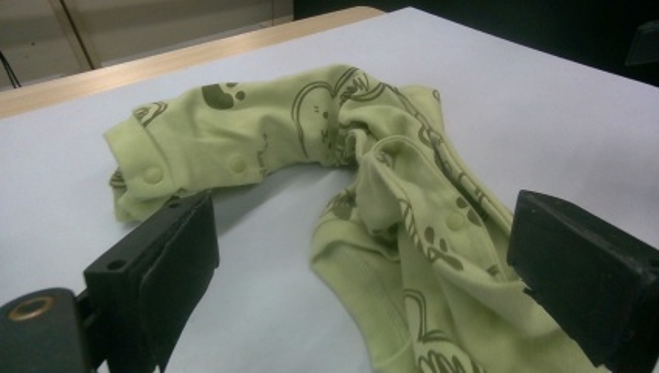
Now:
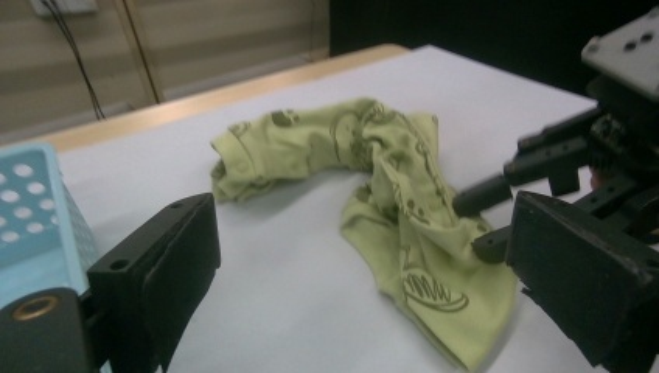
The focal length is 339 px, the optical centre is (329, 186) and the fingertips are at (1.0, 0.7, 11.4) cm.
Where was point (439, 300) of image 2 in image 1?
out of view
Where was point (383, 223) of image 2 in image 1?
[373, 250]
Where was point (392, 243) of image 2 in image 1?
[389, 283]
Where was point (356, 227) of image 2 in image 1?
[334, 258]
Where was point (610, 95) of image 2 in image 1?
out of view
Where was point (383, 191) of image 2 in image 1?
[377, 207]
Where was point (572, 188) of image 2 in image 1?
out of view
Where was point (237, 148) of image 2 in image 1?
[143, 144]
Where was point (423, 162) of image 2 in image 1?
[433, 156]
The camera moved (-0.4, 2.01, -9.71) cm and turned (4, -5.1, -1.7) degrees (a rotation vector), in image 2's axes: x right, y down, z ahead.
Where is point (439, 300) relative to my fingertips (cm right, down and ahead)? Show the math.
Same point in image 1: out of view, so can't triangulate
Depth ≈ 22.7 cm
Right of the camera = (x - centre x) · depth / focal length = (439 - 329) · 22.7 / 339 = 7.4 cm
Down from the camera = (y - centre y) · depth / focal length = (300 - 186) · 22.7 / 339 = 7.6 cm
From the fingertips = (right, down, depth) - fingertips = (7.4, 7.6, 22.7) - (1.0, 0.7, 11.4) = (6.4, 6.9, 11.3) cm
Between the fingers? no
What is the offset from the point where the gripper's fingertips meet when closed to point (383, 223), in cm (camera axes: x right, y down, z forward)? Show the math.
Same point in image 1: (373, 250)
Lens distortion: small
Corrected for the turn = (373, 250) rotated by (-4, 5.1, 1.7) degrees = (403, 278)
Shift in y = 278 - 223 = 55 px
Pixels from centre = 278 - 186 = 92 px
Depth = (focal length · move down - pixels from centre · move ahead) / shift = (339 · 2.01 - 92 · (-9.71)) / 55 = (681.39 - (-893.32)) / 55 = 1574.71 / 55 = 28.6 cm
Right of the camera = (x - centre x) · depth / focal length = (383 - 329) · 28.6 / 339 = 4.6 cm
Down from the camera = (y - centre y) · depth / focal length = (223 - 186) · 28.6 / 339 = 3.1 cm
From the fingertips = (right, down, depth) - fingertips = (4.6, 3.1, 28.6) - (1.0, 0.7, 11.4) = (3.6, 2.4, 17.2) cm
Between the fingers? no
